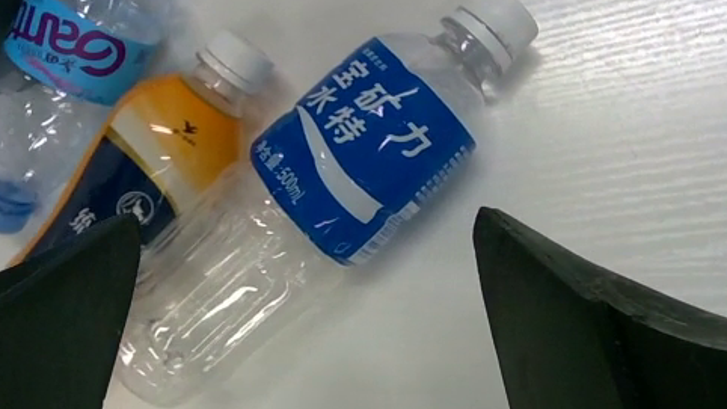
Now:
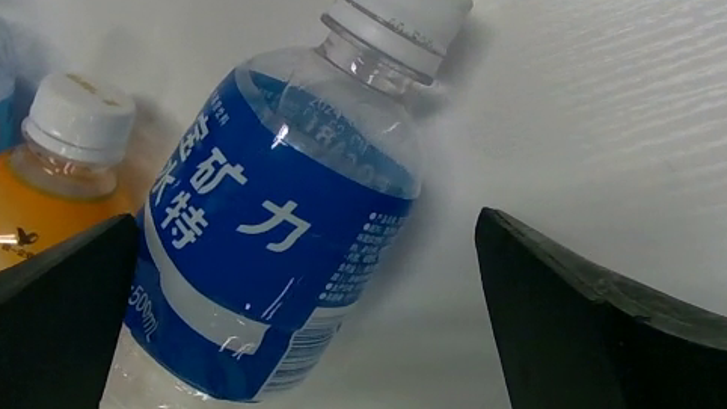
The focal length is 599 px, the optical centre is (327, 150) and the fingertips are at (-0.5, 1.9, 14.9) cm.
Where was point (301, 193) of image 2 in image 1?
[432, 122]
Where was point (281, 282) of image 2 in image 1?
[400, 178]
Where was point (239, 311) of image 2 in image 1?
[368, 191]
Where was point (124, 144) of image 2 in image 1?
[260, 84]
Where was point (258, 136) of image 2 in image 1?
[406, 79]
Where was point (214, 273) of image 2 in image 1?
[362, 163]
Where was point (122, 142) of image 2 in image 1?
[260, 83]
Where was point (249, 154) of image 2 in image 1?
[405, 91]
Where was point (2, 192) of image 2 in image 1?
[176, 92]
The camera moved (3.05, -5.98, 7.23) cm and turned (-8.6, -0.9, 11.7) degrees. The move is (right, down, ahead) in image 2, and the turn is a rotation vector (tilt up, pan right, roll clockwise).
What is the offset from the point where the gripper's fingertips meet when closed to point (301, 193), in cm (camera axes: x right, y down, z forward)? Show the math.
Match in image 1: (432, 122)
Lens distortion: small
Without the rotation = (432, 122) rotated by (8.6, 0.9, -11.7) degrees = (427, 9)
Parallax in y = 9 - 193 = -184 px
Pixels from centre = 9 - 150 = -141 px
Depth = (focal length * move down - pixels from centre * move ahead) / parallax = (599 * (-5.98) - (-141) * 7.23) / (-184) = (-3582.02 - (-1019.43)) / (-184) = -2562.59 / (-184) = 13.9 cm
Right of the camera = (x - centre x) * depth / focal length = (301 - 327) * 13.9 / 599 = -0.6 cm
Down from the camera = (y - centre y) * depth / focal length = (193 - 150) * 13.9 / 599 = 1.0 cm
From the fingertips = (right, down, depth) - fingertips = (-0.6, 1.0, 13.9) - (-0.5, 1.9, 14.9) = (-0.1, -0.9, -1.0) cm
Between the fingers? maybe
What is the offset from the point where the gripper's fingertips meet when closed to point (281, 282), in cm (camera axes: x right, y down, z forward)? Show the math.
Match in image 1: (400, 178)
Lens distortion: small
Without the rotation = (400, 178) rotated by (8.6, 0.9, -11.7) degrees = (405, 72)
Parallax in y = 72 - 282 = -210 px
Pixels from centre = 72 - 150 = -78 px
Depth = (focal length * move down - pixels from centre * move ahead) / parallax = (599 * (-5.98) - (-78) * 7.23) / (-210) = (-3582.02 - (-563.94)) / (-210) = -3018.08 / (-210) = 14.4 cm
Right of the camera = (x - centre x) * depth / focal length = (281 - 327) * 14.4 / 599 = -1.1 cm
Down from the camera = (y - centre y) * depth / focal length = (282 - 150) * 14.4 / 599 = 3.2 cm
From the fingertips = (right, down, depth) - fingertips = (-1.1, 3.2, 14.4) - (-0.5, 1.9, 14.9) = (-0.6, 1.3, -0.5) cm
Between the fingers? yes
